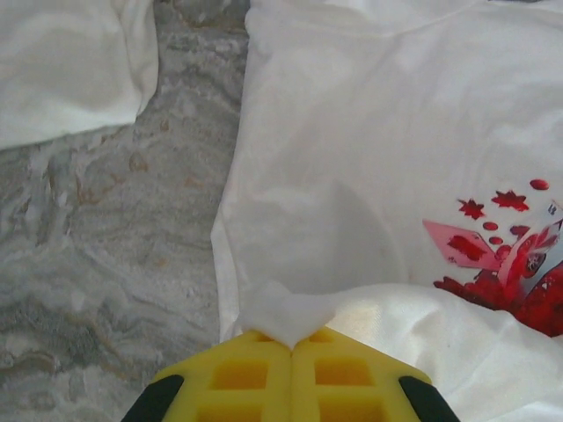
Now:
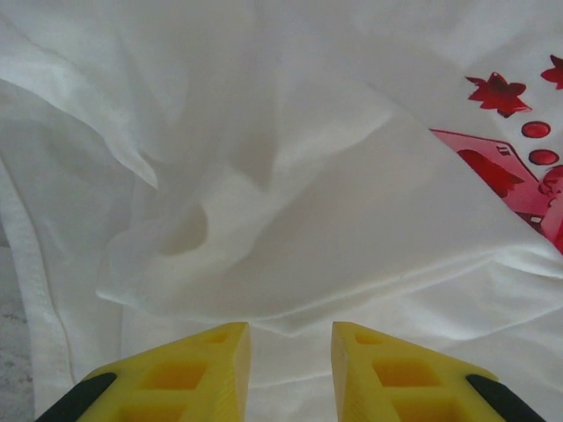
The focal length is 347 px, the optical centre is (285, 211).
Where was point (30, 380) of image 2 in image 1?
out of view
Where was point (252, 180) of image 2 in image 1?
hidden
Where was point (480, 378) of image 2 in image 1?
on the gripper
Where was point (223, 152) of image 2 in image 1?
hidden
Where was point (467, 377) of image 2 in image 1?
on the gripper
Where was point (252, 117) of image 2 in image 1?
hidden
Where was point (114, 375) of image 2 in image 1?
on the gripper
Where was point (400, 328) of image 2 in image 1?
out of view
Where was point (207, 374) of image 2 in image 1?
on the gripper
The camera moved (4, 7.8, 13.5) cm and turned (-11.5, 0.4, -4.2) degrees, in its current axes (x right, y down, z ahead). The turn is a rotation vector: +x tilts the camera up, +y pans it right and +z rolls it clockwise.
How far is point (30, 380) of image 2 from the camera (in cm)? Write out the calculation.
Same point in image 1: out of view, so can't triangulate
Depth ≈ 14.5 cm
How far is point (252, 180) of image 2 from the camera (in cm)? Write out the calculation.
Same point in image 1: hidden, so can't triangulate
Depth ≈ 12.4 cm
